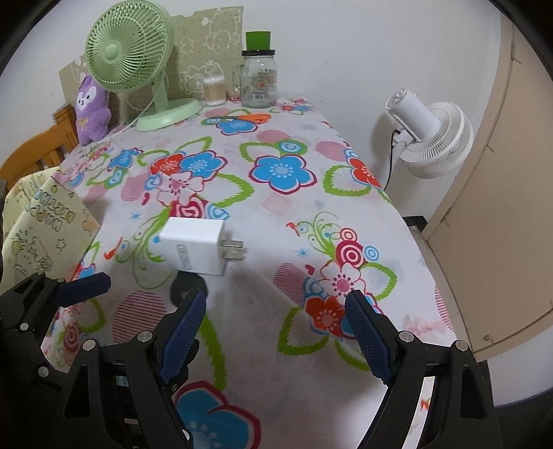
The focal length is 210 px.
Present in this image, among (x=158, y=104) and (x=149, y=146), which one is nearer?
(x=149, y=146)

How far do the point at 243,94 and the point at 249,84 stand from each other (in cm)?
3.1

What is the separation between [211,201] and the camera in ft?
0.71

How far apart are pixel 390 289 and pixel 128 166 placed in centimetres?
38.6

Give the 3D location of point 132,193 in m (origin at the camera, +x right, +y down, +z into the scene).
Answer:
(-0.186, -0.056, 0.229)

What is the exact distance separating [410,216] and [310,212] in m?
1.13

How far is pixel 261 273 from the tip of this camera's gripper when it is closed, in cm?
3.9

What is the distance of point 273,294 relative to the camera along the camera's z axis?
0.509 feet

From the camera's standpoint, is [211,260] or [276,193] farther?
[276,193]

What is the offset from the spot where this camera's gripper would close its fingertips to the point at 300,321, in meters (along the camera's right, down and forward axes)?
(0.017, 0.024, 0.013)

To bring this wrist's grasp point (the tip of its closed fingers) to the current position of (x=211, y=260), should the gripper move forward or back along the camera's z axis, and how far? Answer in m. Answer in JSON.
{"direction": "forward", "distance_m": 0.019}

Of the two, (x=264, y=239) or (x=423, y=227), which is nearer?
(x=264, y=239)

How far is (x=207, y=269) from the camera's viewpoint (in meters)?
0.16

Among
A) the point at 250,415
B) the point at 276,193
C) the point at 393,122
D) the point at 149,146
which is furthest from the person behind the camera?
the point at 393,122

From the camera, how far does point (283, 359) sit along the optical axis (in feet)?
0.41

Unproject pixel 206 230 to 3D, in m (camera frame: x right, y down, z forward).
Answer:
(-0.047, -0.004, 0.143)

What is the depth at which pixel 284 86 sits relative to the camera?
490 mm

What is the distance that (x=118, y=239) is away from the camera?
183mm

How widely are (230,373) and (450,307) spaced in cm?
126.6

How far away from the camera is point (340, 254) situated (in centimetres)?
18.0

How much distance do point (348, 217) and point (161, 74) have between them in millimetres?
468

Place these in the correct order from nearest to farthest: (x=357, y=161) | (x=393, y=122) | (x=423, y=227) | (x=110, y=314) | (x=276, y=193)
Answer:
(x=110, y=314) → (x=276, y=193) → (x=357, y=161) → (x=393, y=122) → (x=423, y=227)

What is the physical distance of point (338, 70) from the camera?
1.488 ft

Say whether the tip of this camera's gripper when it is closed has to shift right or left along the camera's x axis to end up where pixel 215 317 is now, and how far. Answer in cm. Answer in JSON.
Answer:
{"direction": "left", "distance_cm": 4.4}

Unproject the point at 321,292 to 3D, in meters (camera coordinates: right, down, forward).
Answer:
(0.036, 0.043, 0.156)

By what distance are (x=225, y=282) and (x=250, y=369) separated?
0.07m

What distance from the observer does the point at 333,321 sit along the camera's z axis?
0.14 meters
